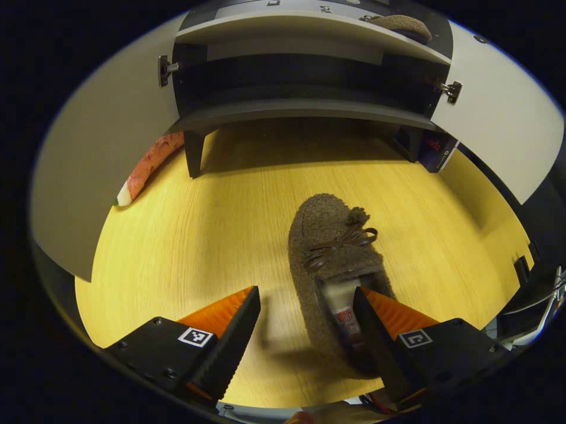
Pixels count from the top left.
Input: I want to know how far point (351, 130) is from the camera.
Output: Approx. 0.446 meters.
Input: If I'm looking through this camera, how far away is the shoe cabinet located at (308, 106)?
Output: Approx. 0.242 meters.
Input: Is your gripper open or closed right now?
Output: My gripper is open.
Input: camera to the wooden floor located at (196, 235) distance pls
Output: Approx. 0.249 meters.
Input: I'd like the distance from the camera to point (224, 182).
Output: Approx. 0.316 meters.
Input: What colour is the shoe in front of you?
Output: The shoe is dark brown.
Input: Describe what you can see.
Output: A brown lace-up shoe lies on a light wood-grain surface between my gripper's fingers, with a dark shelf unit behind it and a reddish, pale-ended object off to the left.
